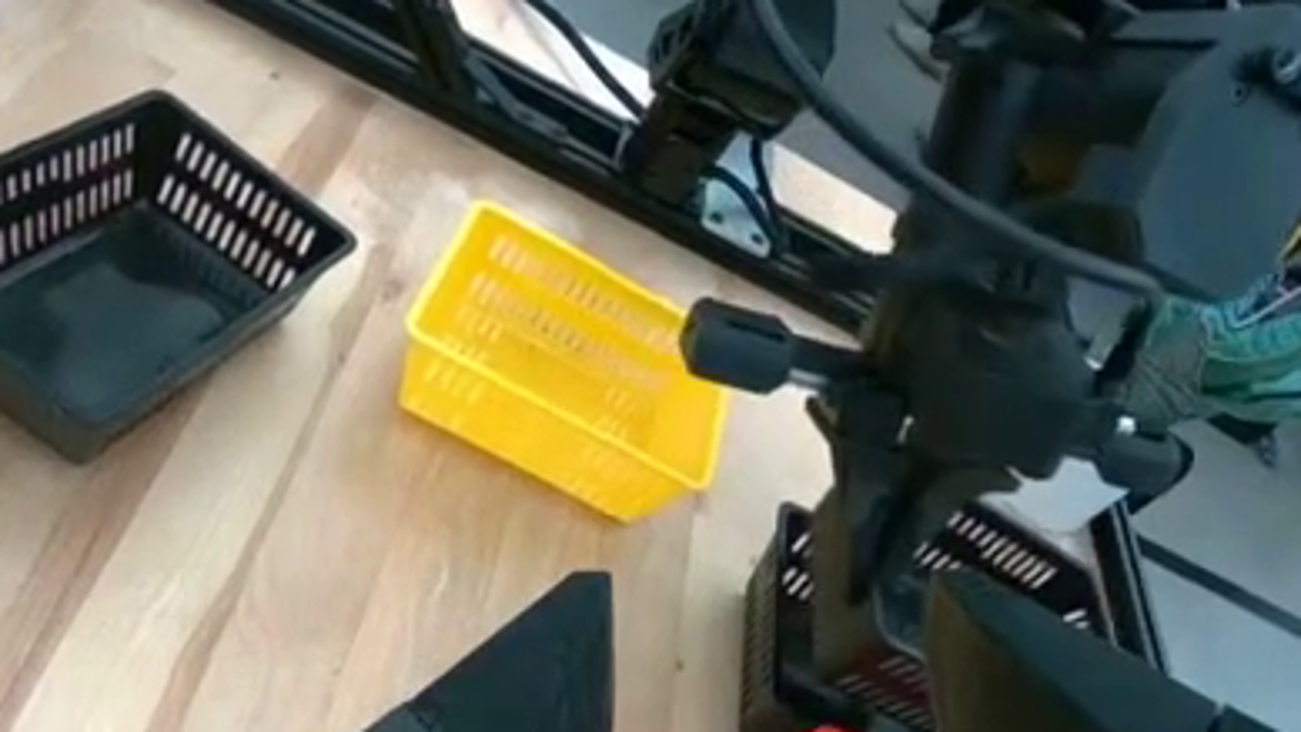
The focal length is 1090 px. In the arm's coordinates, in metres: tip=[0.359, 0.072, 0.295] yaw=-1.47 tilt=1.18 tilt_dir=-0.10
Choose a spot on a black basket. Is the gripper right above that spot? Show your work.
Black basket: pixel (81, 269)
Going straight down, the gripper lands: below the picture
Gap right in the picture ≈ -0.150 m
Gap up in the picture ≈ 0.306 m
Picture right, in the arm's axes = (cos(yaw), sin(yaw)) = (cos(-1.47), sin(-1.47)) = (0.101, -0.995)
Picture up, in the arm's axes = (-sin(yaw), cos(yaw)) = (0.995, 0.101)
Move = gap right × picture right + gap up × picture up = -0.150 × (0.101, -0.995) + 0.306 × (0.995, 0.101) = (0.289, 0.180) m
Goal = tip + move = (0.359, 0.072) + (0.289, 0.180) = (0.648, 0.252) m
Distance to move = √(0.289² + 0.180²) = 0.340 m
Lined up (within 0.02 m)? 0.340 ≥ 0.02, so no
